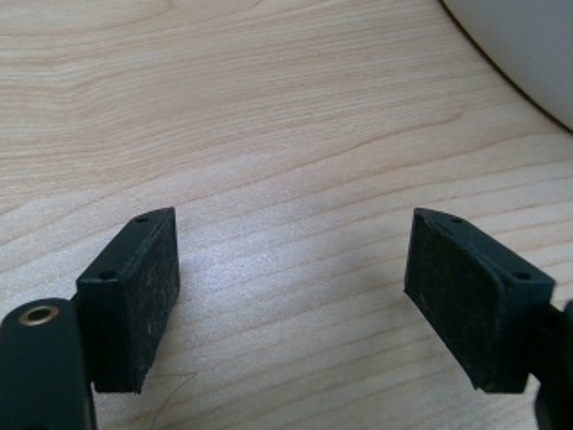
> Guess how far the spot at pixel (92,56) is from the lens. I need it in centimetres.
14.7 centimetres from the camera.
> Guess how far the spot at pixel (138,142) is from the lens. I need it in centimetres.
12.8 centimetres from the camera.
> Guess how far the spot at pixel (11,214) is from the lens. I need it in centimetres.
10.8 centimetres from the camera.
> Guess how far the spot at pixel (251,176) is from the lens. I need it in centimetres.
12.8 centimetres from the camera.
> Guess how far the spot at pixel (486,326) is from the lens. I need it in centimetres.
7.1 centimetres from the camera.
